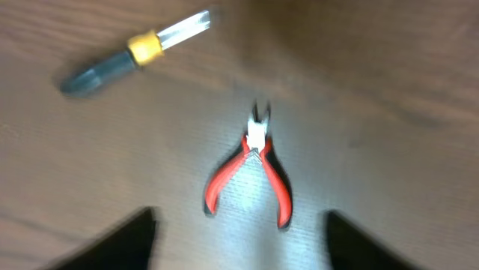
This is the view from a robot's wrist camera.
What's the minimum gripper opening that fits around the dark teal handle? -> approx. 1.6 cm
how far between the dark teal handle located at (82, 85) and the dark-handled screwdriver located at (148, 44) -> approx. 6.6 cm
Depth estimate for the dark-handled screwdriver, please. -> approx. 18.6 cm
